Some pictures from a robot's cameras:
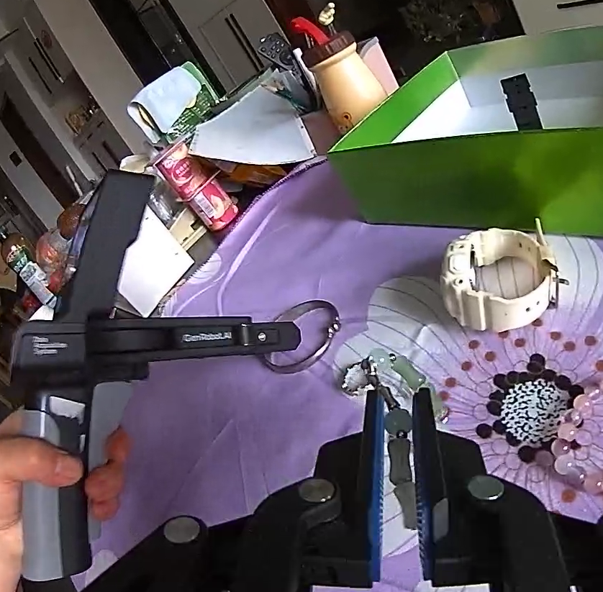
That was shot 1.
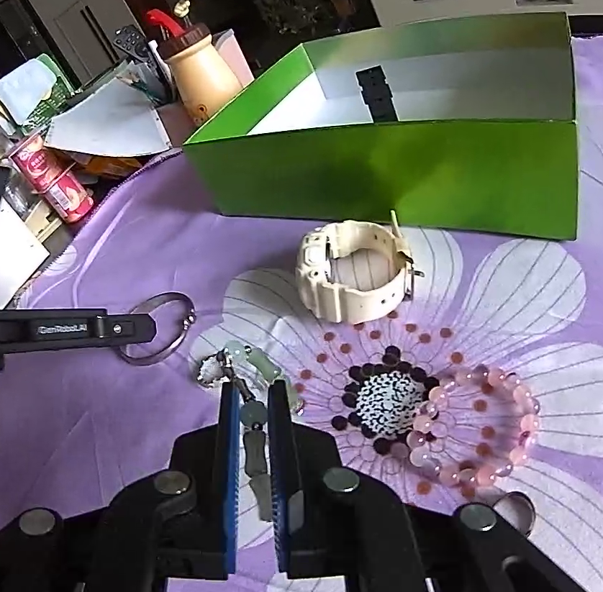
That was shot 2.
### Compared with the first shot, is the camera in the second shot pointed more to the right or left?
right

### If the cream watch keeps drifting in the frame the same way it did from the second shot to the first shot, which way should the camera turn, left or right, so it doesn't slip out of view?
right

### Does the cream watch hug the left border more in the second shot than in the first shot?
yes

